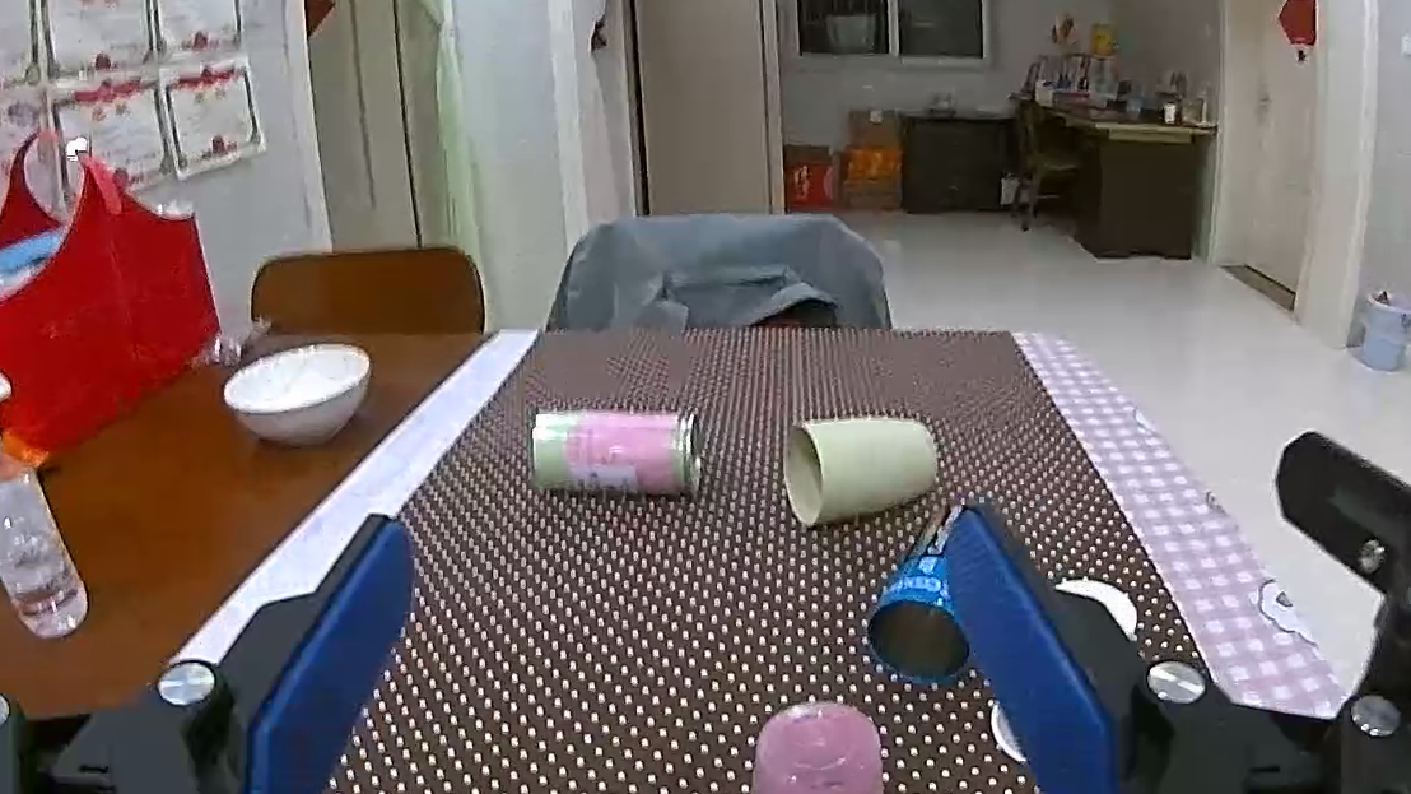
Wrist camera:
> I'd like the real length of the white paper cup @ (842, 469), please. Measure in mm. Leave out the unit.
121
> At what distance from the camera does the grey cover @ (701, 268) appear in mm? Leave out the unit.
1213
> Any idea how wide the white paper cup @ (842, 469) is in mm? Leave out the unit.
71
